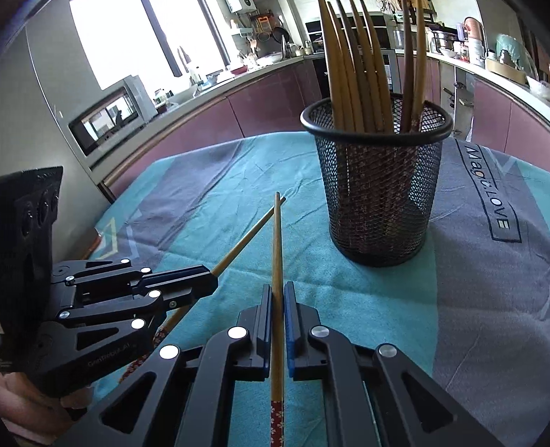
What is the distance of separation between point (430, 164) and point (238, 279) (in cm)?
15.4

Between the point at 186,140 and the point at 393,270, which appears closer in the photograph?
the point at 393,270

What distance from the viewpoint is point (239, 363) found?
65mm

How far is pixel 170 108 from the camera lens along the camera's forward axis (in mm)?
937

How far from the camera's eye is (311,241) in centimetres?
17.4

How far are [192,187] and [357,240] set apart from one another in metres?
0.25

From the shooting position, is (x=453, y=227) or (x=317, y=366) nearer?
(x=317, y=366)

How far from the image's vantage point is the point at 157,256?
22.0cm

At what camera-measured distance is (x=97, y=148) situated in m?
0.59

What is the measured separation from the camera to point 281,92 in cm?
146.4

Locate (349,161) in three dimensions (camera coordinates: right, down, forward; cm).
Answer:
(3.6, -3.0, 9.8)

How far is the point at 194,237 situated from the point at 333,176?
0.16 meters

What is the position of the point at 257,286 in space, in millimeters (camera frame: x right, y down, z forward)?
(-13, 47, 158)

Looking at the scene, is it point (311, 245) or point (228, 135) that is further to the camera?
point (228, 135)

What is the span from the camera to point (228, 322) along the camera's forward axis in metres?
0.14

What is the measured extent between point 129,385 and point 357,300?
0.429ft

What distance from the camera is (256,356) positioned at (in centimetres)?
6.8
